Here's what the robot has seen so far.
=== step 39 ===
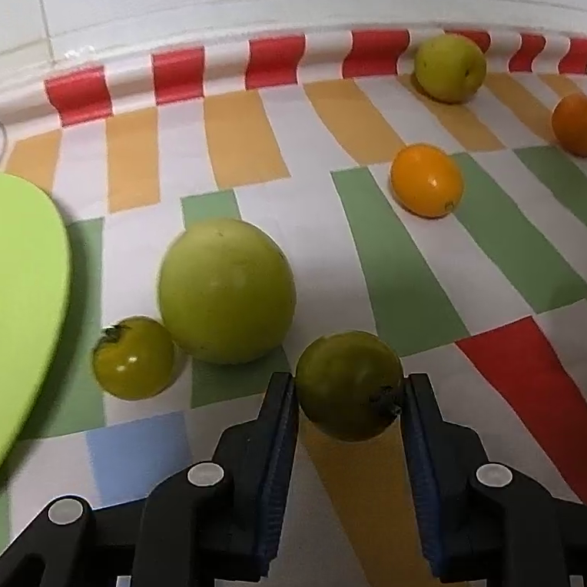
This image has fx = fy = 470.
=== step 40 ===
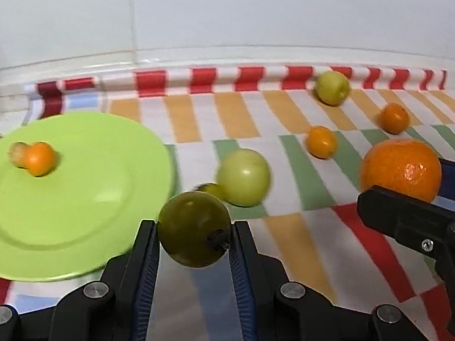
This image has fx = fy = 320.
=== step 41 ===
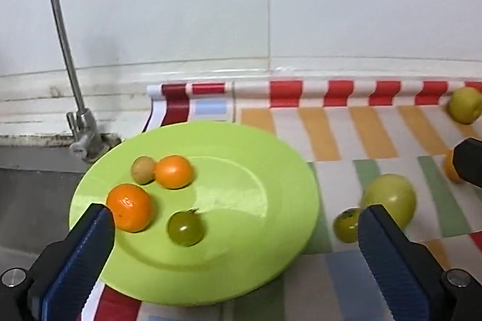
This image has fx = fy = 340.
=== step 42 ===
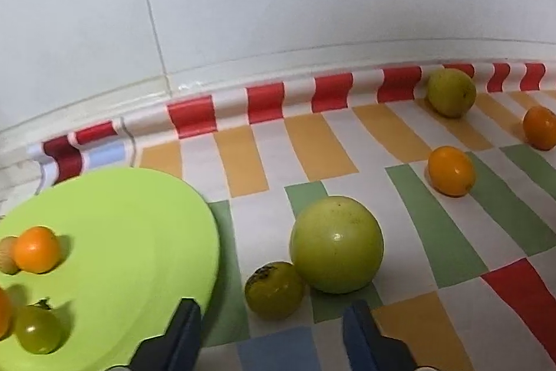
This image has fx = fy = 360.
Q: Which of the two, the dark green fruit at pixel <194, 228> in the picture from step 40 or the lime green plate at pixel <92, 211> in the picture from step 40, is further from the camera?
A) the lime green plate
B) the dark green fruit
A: A
